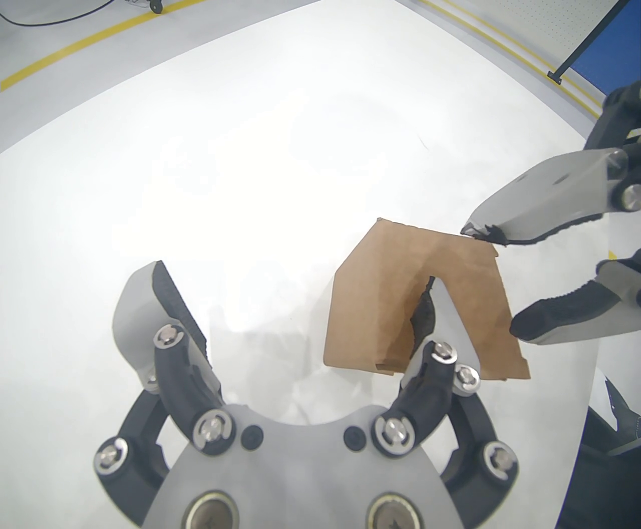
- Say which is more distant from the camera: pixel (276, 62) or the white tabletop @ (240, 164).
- pixel (276, 62)
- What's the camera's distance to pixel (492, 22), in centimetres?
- 189.6 cm
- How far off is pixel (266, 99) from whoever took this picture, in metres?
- 0.268 m
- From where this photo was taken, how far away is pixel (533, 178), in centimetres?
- 8.3 cm
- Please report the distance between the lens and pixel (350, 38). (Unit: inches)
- 13.9 in
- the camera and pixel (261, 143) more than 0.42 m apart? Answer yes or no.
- no
